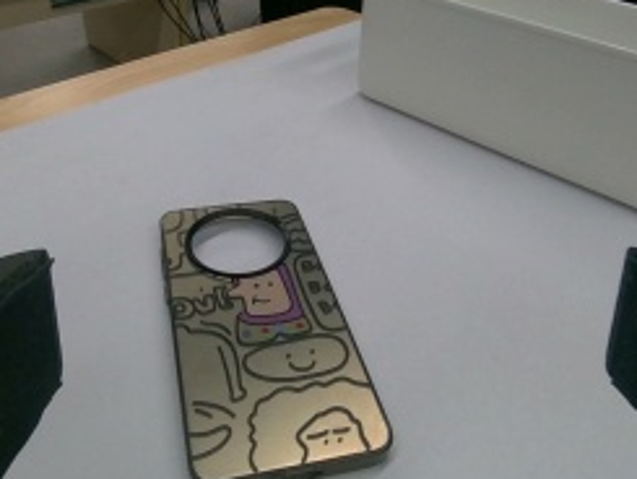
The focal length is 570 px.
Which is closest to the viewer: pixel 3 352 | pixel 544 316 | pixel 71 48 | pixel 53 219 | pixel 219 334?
pixel 3 352

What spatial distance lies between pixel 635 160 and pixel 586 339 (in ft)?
0.442

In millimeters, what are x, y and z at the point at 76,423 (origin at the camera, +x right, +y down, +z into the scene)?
(-97, 73, 219)

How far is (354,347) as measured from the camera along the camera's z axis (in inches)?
9.82

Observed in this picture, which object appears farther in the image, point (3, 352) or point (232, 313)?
point (232, 313)

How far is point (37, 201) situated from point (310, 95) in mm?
235

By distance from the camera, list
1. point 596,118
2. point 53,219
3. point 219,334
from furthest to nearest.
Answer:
point 596,118
point 53,219
point 219,334

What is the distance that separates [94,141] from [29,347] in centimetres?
33.9

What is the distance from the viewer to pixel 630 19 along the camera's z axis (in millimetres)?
399

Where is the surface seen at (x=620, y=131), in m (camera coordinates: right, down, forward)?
(0.179, -0.064, 0.350)

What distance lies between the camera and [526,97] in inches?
14.78

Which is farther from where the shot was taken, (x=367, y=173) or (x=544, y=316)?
(x=367, y=173)

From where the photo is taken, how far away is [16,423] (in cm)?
7.2

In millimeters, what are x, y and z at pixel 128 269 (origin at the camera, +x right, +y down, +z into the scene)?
(-100, 16, 289)

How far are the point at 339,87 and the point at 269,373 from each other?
1.022ft

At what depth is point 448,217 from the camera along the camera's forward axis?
0.349m

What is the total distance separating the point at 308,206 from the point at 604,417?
18.6cm

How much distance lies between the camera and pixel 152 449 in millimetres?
214

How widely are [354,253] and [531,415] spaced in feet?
0.391

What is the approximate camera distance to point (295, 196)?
35.3 centimetres

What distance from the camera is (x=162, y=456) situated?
0.696 feet

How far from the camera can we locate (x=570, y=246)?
1.107 feet

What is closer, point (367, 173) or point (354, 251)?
point (354, 251)
